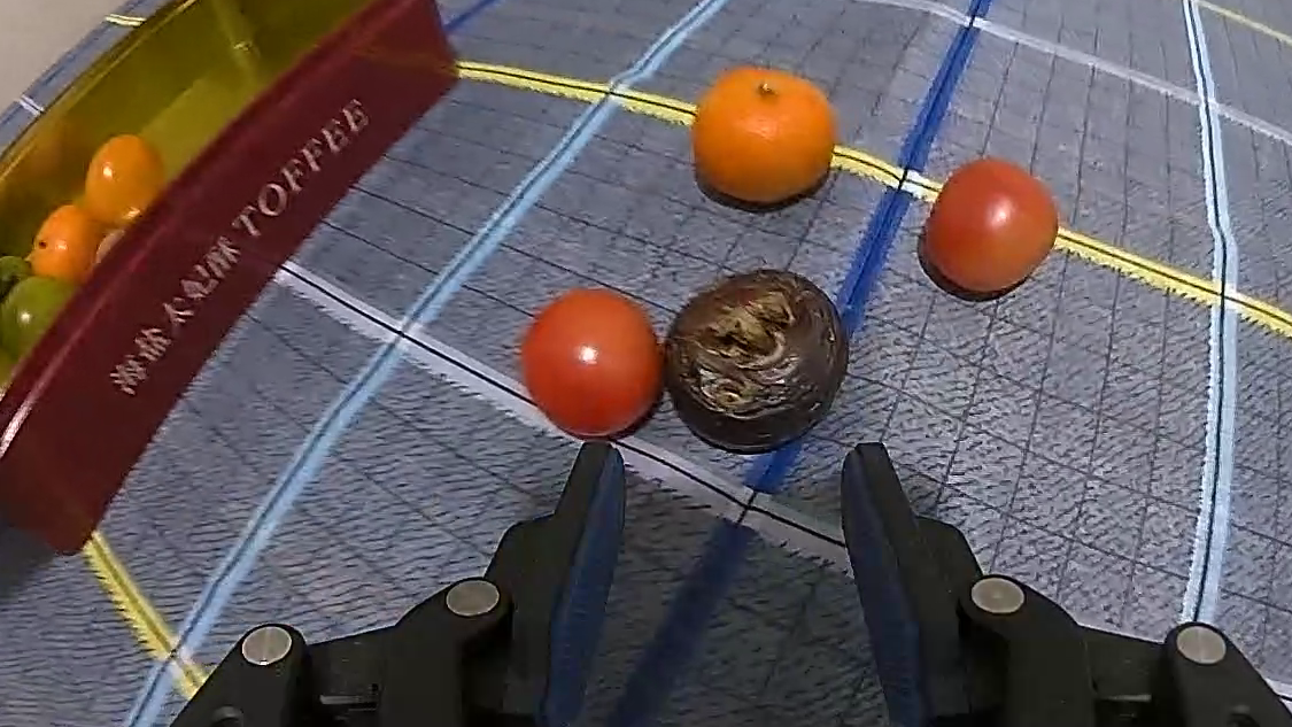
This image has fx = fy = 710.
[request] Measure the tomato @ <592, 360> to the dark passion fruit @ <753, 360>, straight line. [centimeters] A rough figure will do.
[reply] 3
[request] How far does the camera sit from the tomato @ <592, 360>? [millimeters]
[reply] 138
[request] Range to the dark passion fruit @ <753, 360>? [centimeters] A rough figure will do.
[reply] 14
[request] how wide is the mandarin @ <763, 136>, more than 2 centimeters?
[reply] yes
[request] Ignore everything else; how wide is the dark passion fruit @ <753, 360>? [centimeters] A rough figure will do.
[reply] 4
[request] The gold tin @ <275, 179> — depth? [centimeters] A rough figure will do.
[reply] 18
